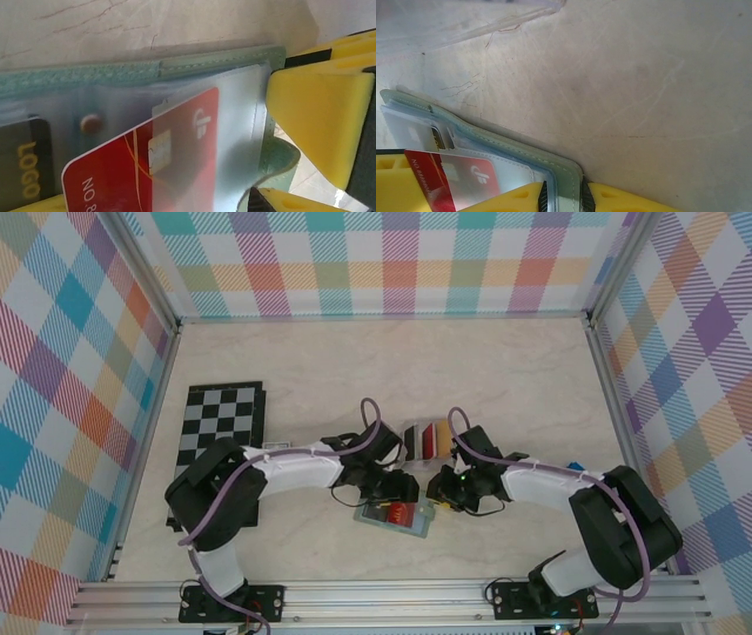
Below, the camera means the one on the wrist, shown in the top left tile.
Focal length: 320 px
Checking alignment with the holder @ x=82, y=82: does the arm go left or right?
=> It's left for the holder @ x=82, y=82.
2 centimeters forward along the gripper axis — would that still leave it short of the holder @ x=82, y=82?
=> No
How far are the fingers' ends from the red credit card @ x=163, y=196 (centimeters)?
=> About 0.6 centimeters.
